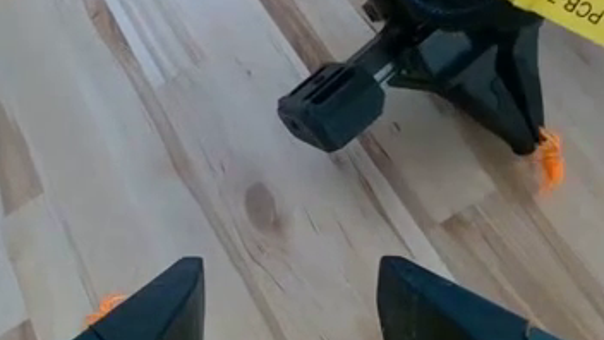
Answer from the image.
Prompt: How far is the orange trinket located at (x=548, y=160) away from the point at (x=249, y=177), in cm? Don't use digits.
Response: sixteen centimetres

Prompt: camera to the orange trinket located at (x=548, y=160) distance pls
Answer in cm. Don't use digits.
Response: twenty-nine centimetres

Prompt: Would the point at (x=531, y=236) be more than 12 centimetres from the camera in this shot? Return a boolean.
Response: true

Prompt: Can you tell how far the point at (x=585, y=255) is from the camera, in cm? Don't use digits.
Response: twenty-eight centimetres

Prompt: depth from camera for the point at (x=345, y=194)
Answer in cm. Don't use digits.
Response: thirty-one centimetres

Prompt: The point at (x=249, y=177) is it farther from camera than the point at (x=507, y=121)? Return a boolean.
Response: true

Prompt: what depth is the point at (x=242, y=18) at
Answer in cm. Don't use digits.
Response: thirty-six centimetres

